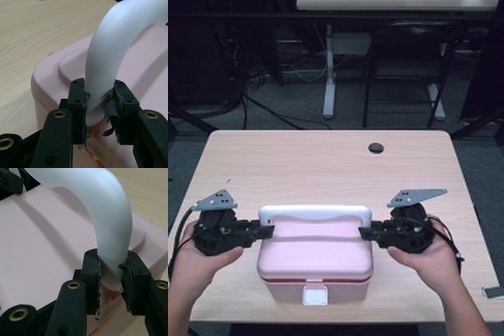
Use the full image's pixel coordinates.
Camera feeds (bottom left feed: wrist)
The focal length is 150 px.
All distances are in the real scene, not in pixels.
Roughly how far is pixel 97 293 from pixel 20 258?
110 mm

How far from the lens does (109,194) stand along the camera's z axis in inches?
2.88

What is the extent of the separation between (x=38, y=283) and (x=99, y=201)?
0.272 ft

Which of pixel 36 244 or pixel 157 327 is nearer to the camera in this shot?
pixel 157 327

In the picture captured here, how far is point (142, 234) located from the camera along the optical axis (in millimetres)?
147

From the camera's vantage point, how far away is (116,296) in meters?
0.104

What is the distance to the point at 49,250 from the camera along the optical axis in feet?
0.522

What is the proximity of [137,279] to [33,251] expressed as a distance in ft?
0.400

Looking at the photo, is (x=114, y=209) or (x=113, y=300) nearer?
(x=114, y=209)

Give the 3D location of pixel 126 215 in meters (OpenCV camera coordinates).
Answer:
(0.022, -0.019, 0.076)

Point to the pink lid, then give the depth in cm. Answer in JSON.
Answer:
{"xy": [36, 248], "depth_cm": 16.6}

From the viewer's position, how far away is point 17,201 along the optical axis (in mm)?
212

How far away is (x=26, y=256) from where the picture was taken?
160 mm

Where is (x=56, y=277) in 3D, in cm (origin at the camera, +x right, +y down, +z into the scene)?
(-2.2, 2.1, 12.5)

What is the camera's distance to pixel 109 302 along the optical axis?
0.102 meters

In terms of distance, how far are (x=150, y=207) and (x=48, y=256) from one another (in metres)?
0.305

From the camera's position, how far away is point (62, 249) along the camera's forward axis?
15.5 centimetres

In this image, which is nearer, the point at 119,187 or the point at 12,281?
the point at 119,187

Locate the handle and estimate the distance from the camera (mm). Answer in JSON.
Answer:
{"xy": [112, 228], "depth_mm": 78}
